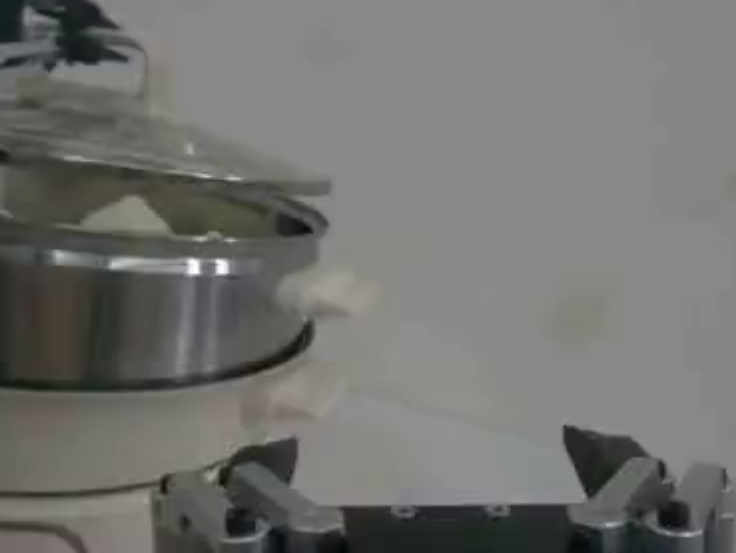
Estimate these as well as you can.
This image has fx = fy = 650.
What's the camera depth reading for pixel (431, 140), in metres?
The depth is 0.685 m.
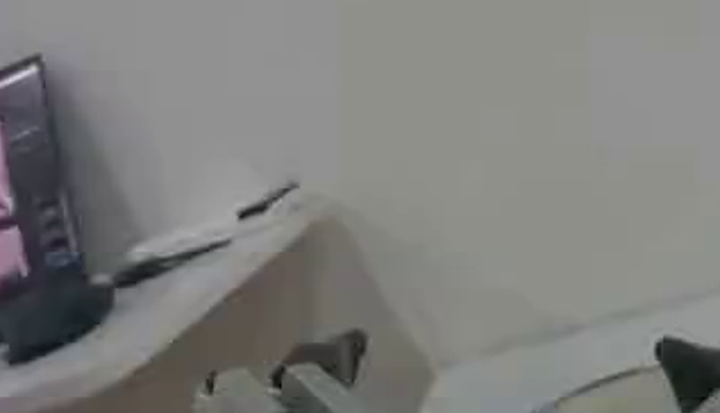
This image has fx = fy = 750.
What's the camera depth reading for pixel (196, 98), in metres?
The depth is 0.833 m.
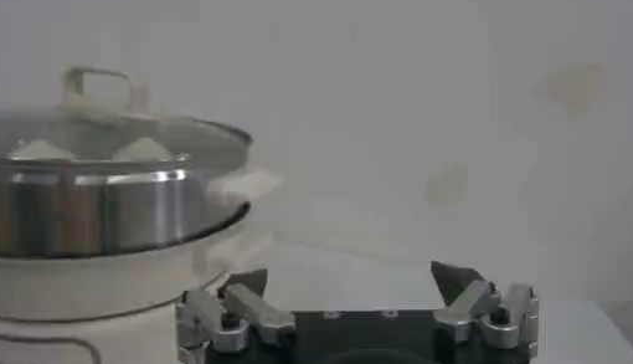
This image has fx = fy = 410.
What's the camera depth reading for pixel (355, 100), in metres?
The depth is 0.670 m.
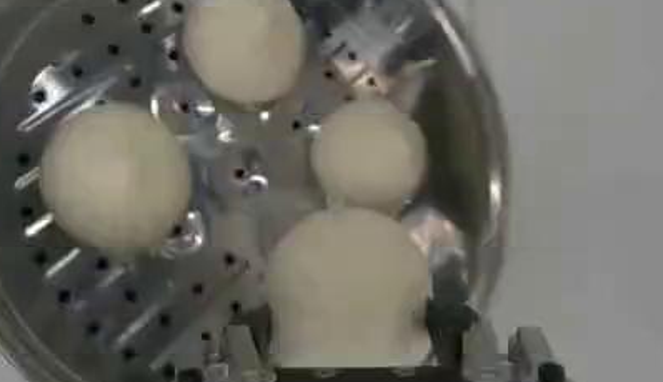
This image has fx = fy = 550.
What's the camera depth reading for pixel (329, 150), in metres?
The depth is 0.341 m.
